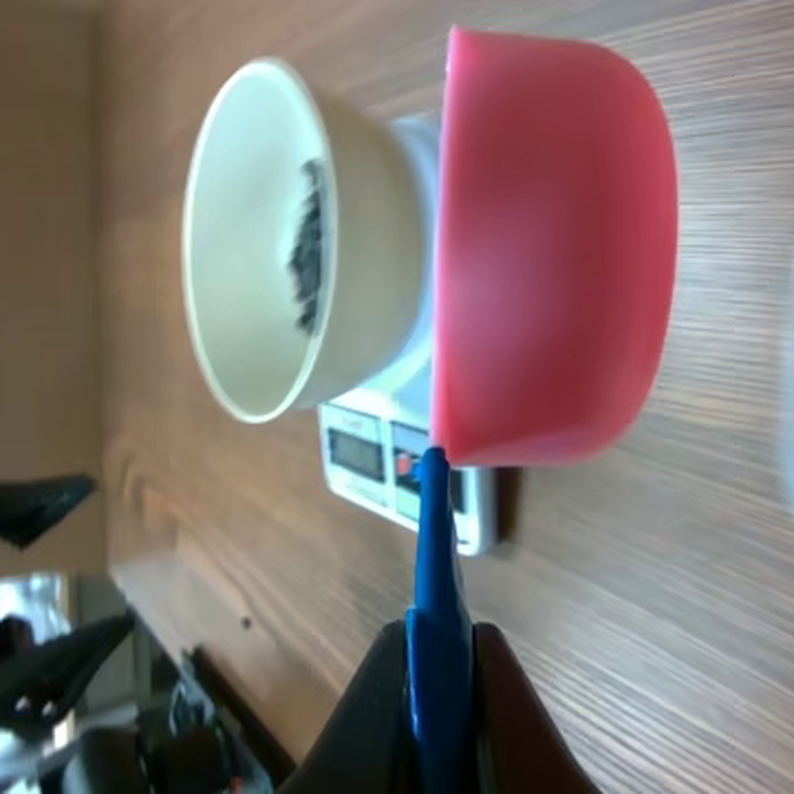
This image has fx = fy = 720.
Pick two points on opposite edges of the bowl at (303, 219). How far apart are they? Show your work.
Actual size ≈ 13.6 cm
Edges: (306, 82), (306, 406)
Size in pixels = 406 − 82 = 324 px
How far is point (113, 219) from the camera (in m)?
0.915
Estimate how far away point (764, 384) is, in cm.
25.1
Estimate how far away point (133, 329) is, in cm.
87.5
